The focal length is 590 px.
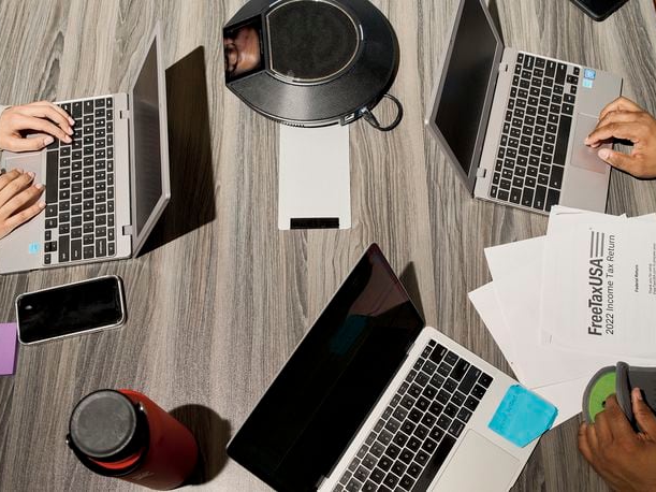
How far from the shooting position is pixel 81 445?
2.29ft

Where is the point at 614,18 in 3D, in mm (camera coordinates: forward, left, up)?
(1265, -620, 491)

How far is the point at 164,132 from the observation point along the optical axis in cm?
96

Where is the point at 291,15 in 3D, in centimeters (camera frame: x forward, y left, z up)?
(119, 7, 46)

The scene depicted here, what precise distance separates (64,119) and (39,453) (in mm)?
614

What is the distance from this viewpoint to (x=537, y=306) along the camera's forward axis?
1076 millimetres

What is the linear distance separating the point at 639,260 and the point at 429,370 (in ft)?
1.46

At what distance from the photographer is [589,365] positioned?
3.40 ft

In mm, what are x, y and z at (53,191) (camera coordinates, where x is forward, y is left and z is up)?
(1141, 520, 103)

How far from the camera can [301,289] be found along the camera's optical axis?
1.10m

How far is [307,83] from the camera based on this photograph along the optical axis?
3.73 ft

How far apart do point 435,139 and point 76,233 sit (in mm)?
680

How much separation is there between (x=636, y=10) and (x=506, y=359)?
2.71 feet

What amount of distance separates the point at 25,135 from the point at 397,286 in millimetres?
811

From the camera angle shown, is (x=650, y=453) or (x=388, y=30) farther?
(x=388, y=30)

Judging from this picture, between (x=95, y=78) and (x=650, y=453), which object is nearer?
(x=650, y=453)

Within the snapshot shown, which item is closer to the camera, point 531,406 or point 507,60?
point 531,406

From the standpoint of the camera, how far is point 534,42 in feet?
4.12

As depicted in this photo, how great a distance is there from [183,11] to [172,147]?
32 centimetres

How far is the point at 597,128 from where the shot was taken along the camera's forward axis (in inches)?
45.5

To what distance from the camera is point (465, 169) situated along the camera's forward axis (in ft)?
3.59
